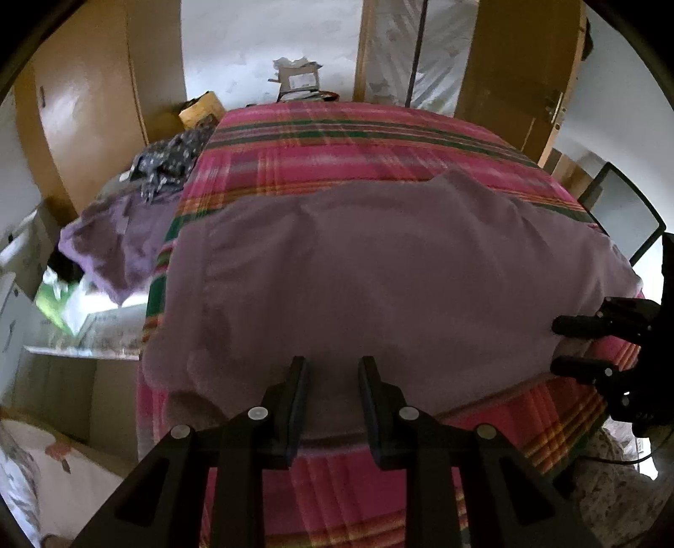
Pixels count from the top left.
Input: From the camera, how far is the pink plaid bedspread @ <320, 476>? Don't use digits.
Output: eleven centimetres
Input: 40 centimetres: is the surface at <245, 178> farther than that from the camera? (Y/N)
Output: N
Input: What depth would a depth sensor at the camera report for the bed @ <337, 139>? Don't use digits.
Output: thirty-three centimetres
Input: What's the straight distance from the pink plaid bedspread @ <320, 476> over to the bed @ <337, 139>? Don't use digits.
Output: thirty-nine centimetres
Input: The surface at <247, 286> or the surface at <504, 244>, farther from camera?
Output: the surface at <504, 244>
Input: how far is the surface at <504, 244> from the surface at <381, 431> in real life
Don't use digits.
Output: twenty-one centimetres
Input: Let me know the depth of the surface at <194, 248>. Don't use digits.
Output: fifteen centimetres
